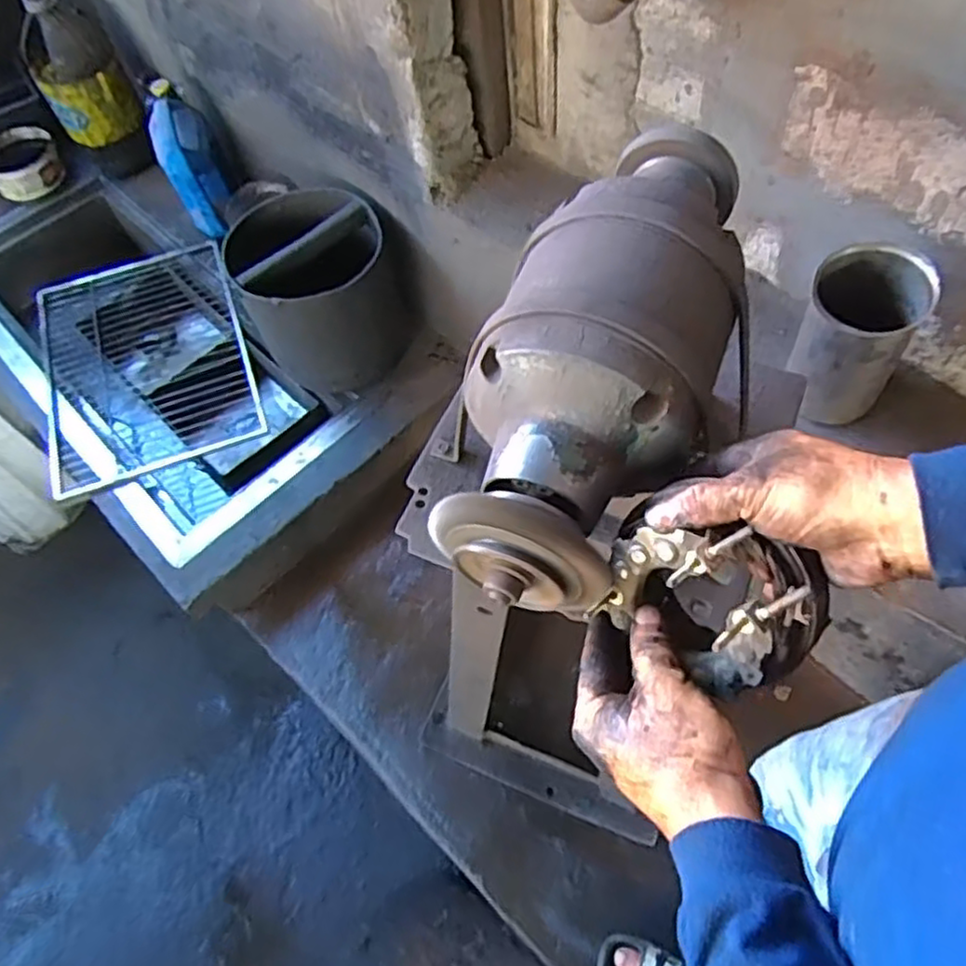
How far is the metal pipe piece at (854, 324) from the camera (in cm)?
85.0
